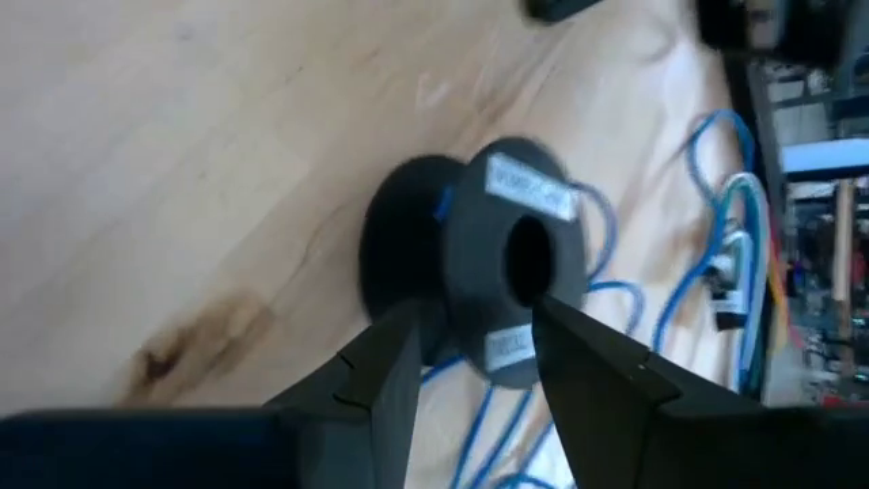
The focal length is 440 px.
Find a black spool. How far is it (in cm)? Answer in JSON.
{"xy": [486, 257], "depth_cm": 10.7}
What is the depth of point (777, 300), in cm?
46.8
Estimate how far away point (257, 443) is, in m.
0.034
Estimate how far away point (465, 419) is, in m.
0.148
